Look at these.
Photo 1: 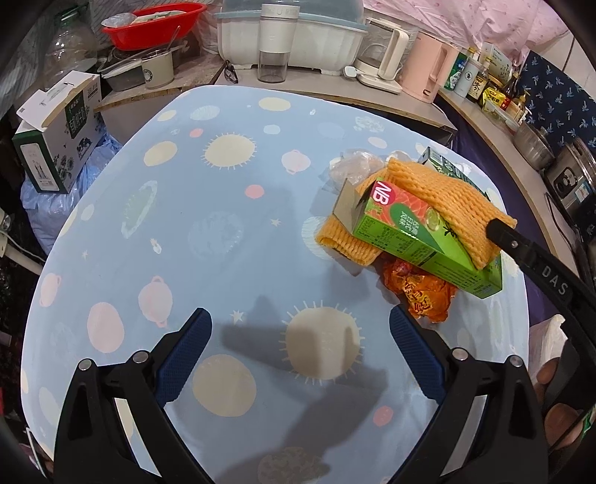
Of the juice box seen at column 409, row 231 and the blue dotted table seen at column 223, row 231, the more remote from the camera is the blue dotted table.
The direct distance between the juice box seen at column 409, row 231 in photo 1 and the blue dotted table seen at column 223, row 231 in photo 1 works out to 6.2 inches.
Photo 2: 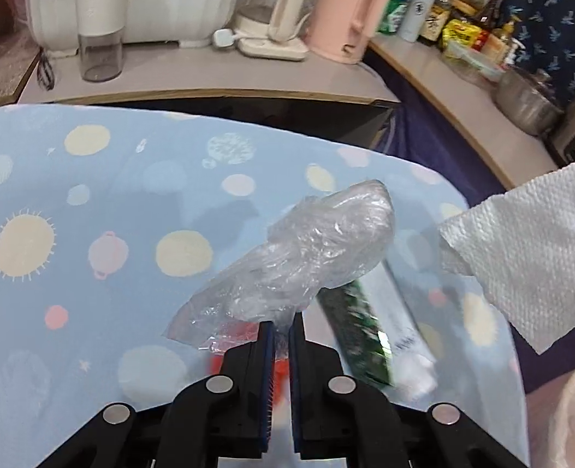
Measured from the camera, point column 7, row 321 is 7.1 inches away.
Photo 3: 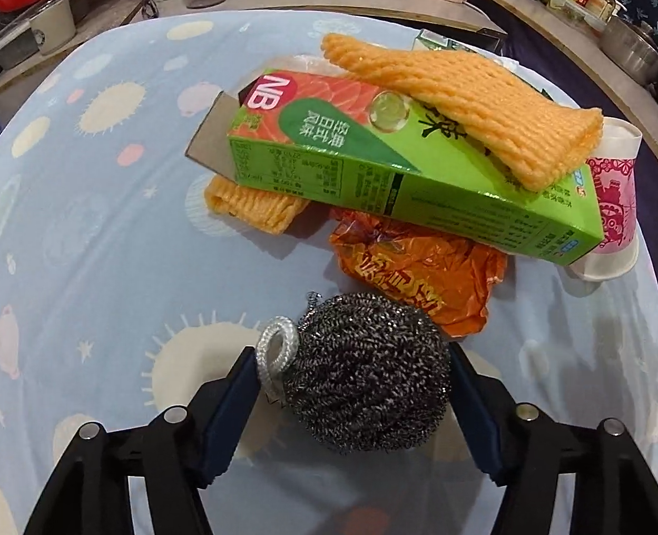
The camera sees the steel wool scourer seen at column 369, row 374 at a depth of 3.6 inches.
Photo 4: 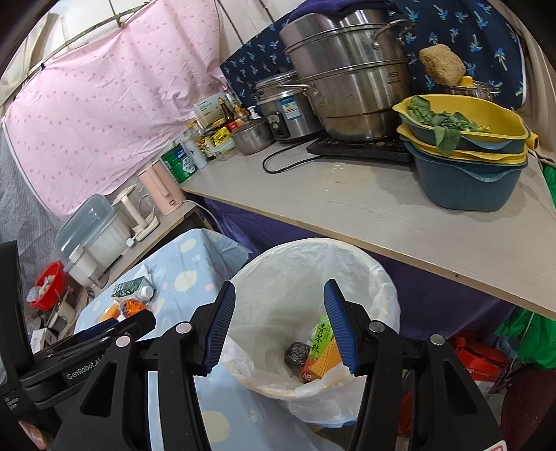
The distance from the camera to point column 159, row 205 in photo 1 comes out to 8.0 inches.
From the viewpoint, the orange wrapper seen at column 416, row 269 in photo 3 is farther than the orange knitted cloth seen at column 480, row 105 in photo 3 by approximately 1.4 inches.
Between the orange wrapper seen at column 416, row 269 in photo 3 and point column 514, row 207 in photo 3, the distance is 1.8 inches.
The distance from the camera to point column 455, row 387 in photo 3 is 3.8 inches.
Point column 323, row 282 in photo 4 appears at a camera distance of 15.6 inches.
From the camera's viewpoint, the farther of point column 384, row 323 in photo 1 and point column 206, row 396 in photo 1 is point column 384, row 323 in photo 1.
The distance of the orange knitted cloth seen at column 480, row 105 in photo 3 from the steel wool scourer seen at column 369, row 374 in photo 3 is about 3.7 inches.
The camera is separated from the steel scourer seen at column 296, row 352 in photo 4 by 16.0 inches.
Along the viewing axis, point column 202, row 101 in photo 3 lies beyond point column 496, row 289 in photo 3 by 1.6 inches.
